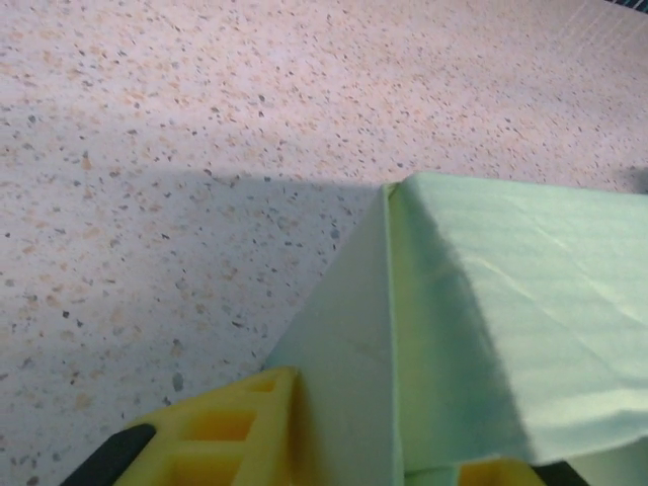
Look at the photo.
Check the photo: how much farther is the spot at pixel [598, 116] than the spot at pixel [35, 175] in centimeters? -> Estimated 17.0 cm.
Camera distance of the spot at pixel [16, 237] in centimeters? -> The spot at pixel [16, 237] sits about 13.1 cm away.
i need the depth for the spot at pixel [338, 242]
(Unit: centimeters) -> That's 17.1 cm.
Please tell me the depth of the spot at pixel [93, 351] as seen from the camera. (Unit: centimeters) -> Maybe 12.1 cm.
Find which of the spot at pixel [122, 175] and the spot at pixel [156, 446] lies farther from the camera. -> The spot at pixel [122, 175] lies farther out.
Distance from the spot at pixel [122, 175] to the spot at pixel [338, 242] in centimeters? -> Estimated: 9.2 cm.
